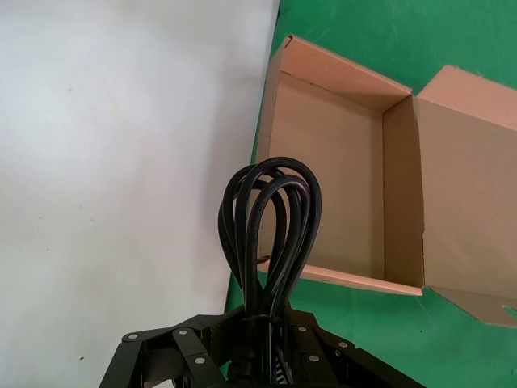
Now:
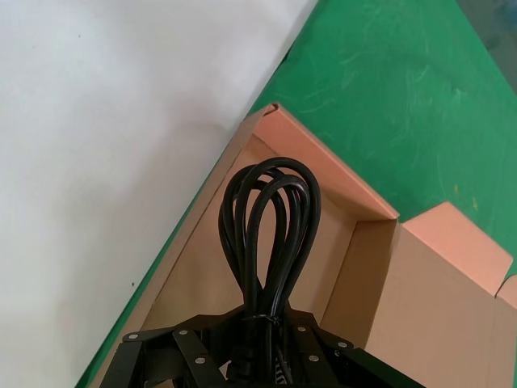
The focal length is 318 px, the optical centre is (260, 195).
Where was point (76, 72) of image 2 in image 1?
[150, 69]
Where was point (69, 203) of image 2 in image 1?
[180, 154]
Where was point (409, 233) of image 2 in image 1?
[425, 101]
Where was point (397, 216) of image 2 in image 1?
[410, 91]
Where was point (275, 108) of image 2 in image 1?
[290, 39]
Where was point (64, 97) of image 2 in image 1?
[149, 88]
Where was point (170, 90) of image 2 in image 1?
[211, 62]
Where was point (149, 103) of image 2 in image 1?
[202, 75]
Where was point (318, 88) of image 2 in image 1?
[313, 25]
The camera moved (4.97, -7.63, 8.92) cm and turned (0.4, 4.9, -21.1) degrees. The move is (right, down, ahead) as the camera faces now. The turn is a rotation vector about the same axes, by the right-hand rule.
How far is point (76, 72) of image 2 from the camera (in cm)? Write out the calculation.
Match in image 1: (150, 69)
Lens distortion: small
Without the rotation = (150, 69) rotated by (-0.4, -4.9, 21.1) degrees = (174, 31)
Disparity in x = 174 - 76 = 98 px
Pixels from centre = 174 - 260 = -86 px
Depth = (focal length * move right - pixels from centre * move ahead) / disparity = (318 * 4.97 - (-86) * 8.92) / 98 = (1580.46 - (-767.12)) / 98 = 2347.58 / 98 = 24.0 cm
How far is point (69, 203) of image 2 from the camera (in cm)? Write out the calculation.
Match in image 1: (180, 154)
Lens distortion: small
Without the rotation = (180, 154) rotated by (-0.4, -4.9, 21.1) degrees = (172, 124)
Disparity in x = 172 - 69 = 103 px
Pixels from centre = 172 - 260 = -88 px
Depth = (focal length * move right - pixels from centre * move ahead) / disparity = (318 * 4.97 - (-88) * 8.92) / 103 = (1580.46 - (-784.96)) / 103 = 2365.42 / 103 = 23.0 cm
